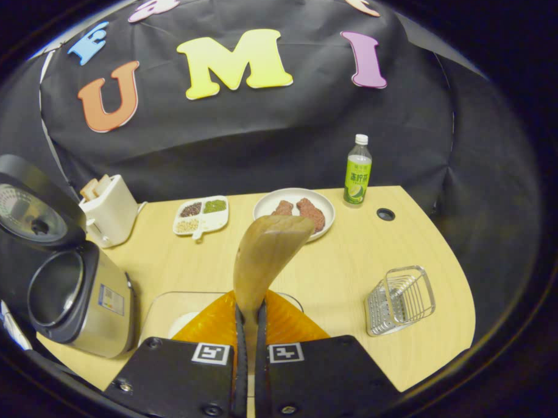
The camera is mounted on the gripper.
What depth would a depth sensor at the camera report for the wooden spoon near column 266, row 258 (cm)? Tell me briefly. -> Roughly 9.0 cm from the viewpoint.
is the point at column 198, row 214 nearer to camera compared to the point at column 163, row 273 -> No
Depth comparison between the point at column 229, row 156 and the point at column 161, row 319: which is farther? Tell me briefly. -> My answer is the point at column 229, row 156.
Say how far the point at column 198, row 214 is from the wooden spoon near column 266, row 258. Give it in cm. Tell me briefly. -> 48.8 cm or so.
How far off is the point at column 280, row 180 from whoever took this picture (cm)? Tell me briefly. -> Roughly 73.0 cm from the viewpoint.
depth of the point at column 357, row 108
Give it in cm. Tell me briefly. -> Roughly 58.7 cm from the viewpoint.
How far is the point at column 280, row 180 located from the point at column 229, row 156 (cm)? Tell me briefly. -> Just about 21.2 cm.
